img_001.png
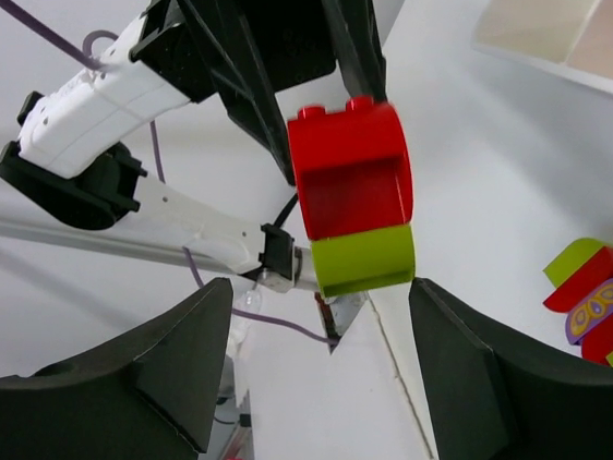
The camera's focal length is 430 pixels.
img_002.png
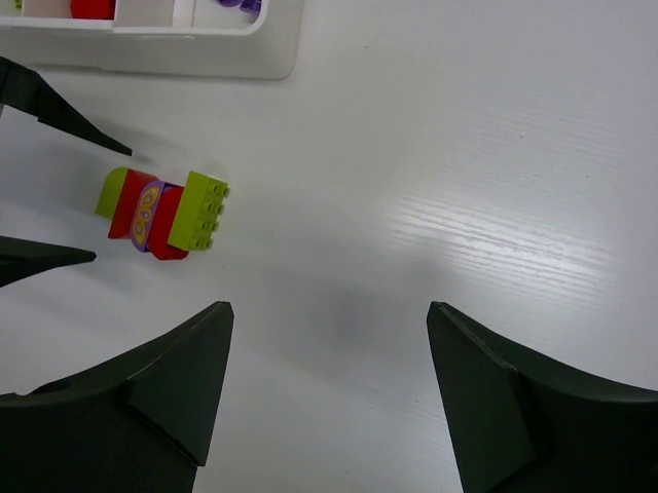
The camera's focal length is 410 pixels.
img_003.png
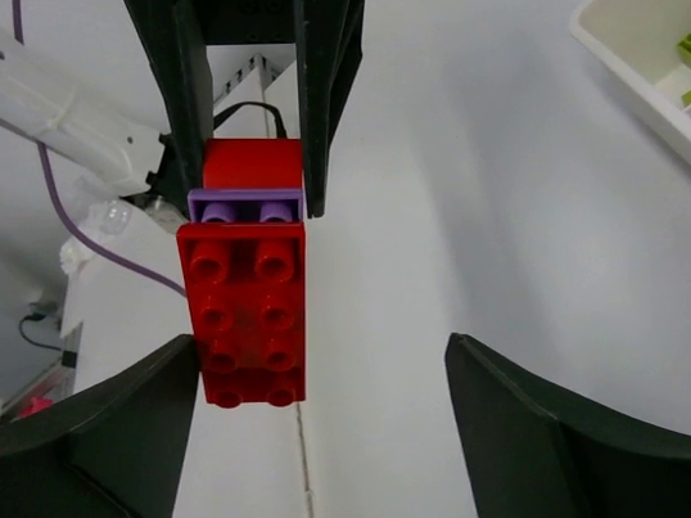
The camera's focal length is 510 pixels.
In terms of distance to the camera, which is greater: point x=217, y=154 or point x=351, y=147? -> point x=351, y=147
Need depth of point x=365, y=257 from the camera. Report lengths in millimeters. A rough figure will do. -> 487
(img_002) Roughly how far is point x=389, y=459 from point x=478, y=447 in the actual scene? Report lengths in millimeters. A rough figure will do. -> 254
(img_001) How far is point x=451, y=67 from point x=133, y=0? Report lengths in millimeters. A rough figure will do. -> 529
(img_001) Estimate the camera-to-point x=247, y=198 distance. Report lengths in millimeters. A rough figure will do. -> 1006
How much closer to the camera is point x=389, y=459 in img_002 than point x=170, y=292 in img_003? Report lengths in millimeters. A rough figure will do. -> 393
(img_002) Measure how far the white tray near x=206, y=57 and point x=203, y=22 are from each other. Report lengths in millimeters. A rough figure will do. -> 77
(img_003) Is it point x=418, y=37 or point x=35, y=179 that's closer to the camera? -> point x=418, y=37
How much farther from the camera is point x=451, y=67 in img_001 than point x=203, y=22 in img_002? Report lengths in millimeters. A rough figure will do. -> 183
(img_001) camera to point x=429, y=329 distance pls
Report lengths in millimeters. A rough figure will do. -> 121
